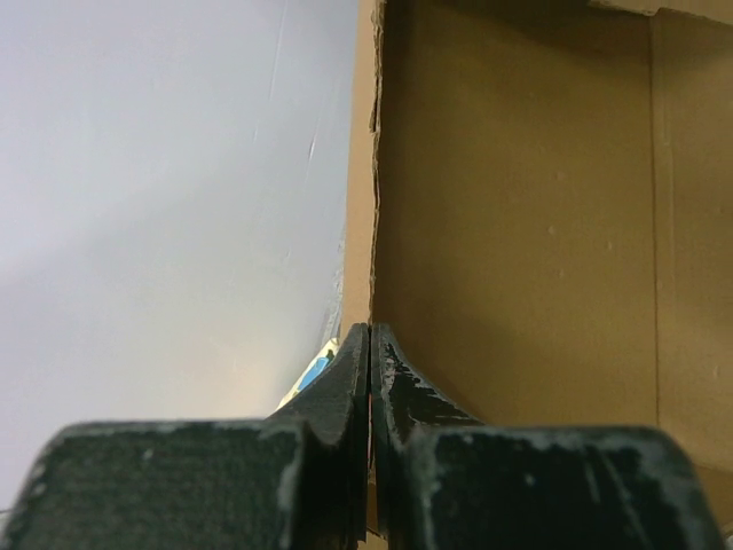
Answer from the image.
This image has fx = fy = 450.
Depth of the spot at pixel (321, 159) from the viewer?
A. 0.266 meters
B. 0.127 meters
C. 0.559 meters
C
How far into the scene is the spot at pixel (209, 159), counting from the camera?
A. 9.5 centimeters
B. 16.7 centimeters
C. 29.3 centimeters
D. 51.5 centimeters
D
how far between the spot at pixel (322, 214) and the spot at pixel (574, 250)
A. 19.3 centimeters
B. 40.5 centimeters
B
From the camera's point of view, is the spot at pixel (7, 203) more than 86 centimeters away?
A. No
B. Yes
A
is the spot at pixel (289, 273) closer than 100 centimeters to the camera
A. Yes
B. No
A
